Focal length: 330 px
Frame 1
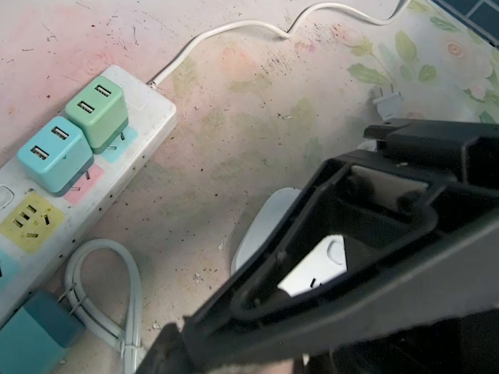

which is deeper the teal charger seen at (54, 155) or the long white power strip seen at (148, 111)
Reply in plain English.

The long white power strip, by depth.

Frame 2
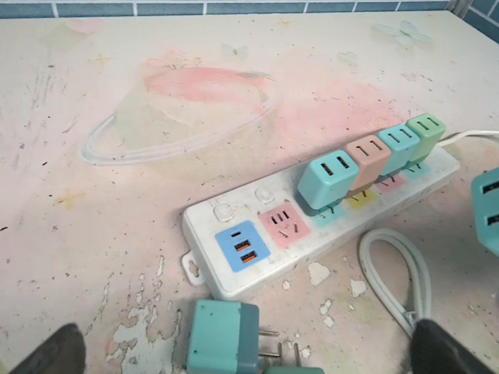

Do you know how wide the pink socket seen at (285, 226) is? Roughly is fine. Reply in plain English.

I'd put it at 0.03 m.

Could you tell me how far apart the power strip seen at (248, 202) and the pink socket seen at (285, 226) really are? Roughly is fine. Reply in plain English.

I get 0.04 m.

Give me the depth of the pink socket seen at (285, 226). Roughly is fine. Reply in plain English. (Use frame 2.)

Close to 0.29 m.

